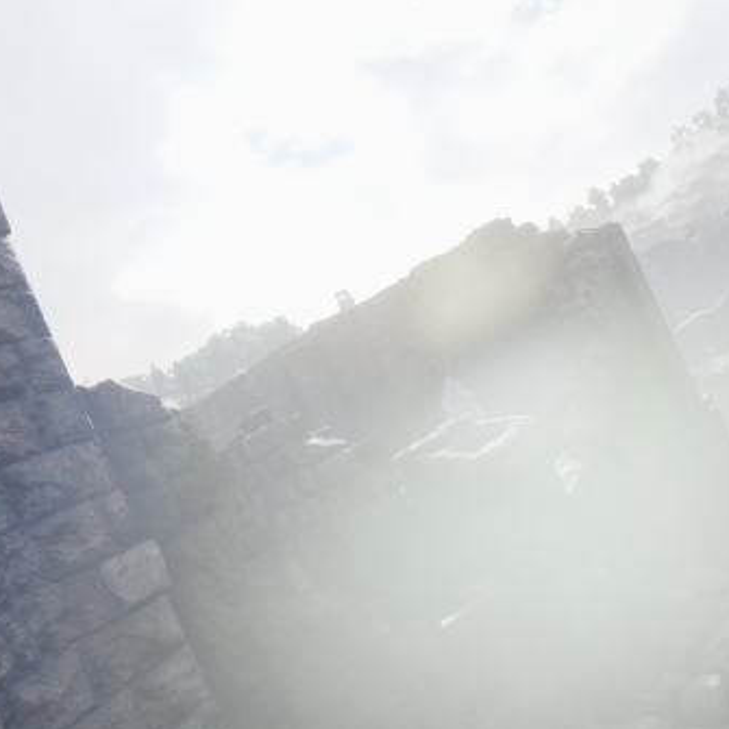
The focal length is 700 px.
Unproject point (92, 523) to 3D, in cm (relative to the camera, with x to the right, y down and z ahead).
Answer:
(-157, 95, 462)

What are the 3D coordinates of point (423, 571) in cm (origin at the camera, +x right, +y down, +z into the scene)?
(85, 274, 935)

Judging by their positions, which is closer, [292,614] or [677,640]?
[292,614]

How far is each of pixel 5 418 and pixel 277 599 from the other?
7.63 feet

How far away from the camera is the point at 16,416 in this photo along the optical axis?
15.0ft

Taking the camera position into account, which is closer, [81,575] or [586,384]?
[81,575]

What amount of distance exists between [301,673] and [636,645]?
6165 mm

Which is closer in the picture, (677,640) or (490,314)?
(677,640)

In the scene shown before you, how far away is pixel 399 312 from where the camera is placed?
66.3 ft

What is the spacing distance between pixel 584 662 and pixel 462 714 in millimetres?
2154

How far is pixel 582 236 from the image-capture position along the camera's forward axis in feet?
54.0

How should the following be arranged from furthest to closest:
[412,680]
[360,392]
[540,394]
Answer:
[360,392], [540,394], [412,680]

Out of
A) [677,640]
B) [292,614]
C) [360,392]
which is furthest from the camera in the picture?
[360,392]

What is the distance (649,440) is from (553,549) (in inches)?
257

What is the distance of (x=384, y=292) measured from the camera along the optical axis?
20367 mm

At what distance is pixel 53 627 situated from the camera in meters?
4.23

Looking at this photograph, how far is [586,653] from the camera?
784 cm

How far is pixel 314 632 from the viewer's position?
5729 mm

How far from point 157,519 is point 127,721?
135 cm

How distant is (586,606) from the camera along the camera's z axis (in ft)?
26.9

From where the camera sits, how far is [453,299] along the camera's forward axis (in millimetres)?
19091

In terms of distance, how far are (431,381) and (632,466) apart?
8.47 metres

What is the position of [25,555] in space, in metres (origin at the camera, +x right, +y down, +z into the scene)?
(-1.79, 1.04, 4.28)
